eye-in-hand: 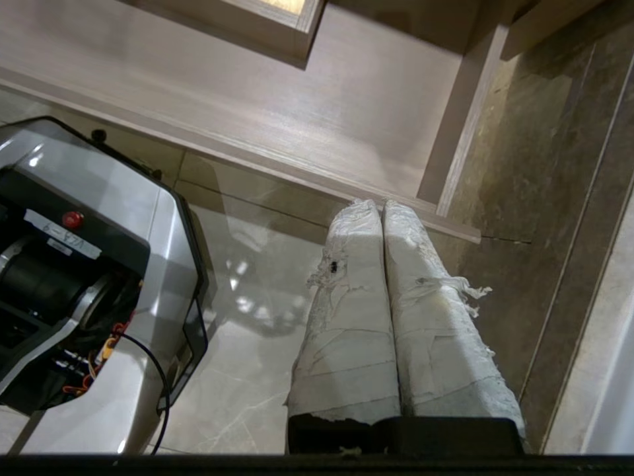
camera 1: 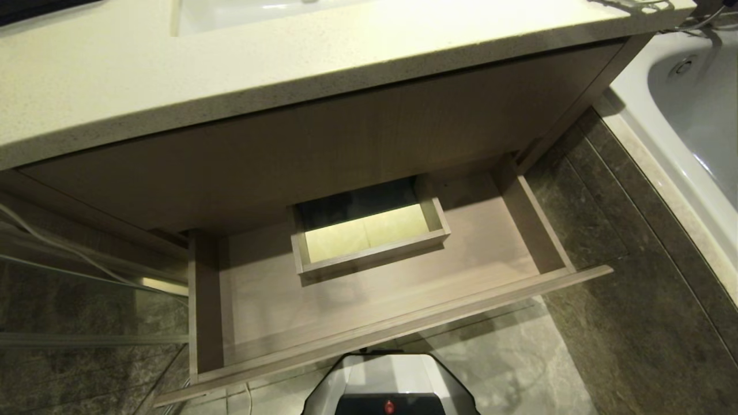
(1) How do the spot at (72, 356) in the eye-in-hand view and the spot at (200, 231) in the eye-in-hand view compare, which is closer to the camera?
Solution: The spot at (72, 356) in the eye-in-hand view, it seems.
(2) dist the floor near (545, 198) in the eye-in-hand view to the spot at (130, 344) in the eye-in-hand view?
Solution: approx 69.4 cm
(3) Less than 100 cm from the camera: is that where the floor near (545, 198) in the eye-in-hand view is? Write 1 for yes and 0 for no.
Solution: 1
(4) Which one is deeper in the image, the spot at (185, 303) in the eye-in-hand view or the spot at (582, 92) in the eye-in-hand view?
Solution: The spot at (185, 303) in the eye-in-hand view, it's more distant.
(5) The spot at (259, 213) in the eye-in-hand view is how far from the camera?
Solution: The spot at (259, 213) in the eye-in-hand view sits about 96.5 cm away.
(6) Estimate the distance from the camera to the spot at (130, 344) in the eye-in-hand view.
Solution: 73.9 cm from the camera.
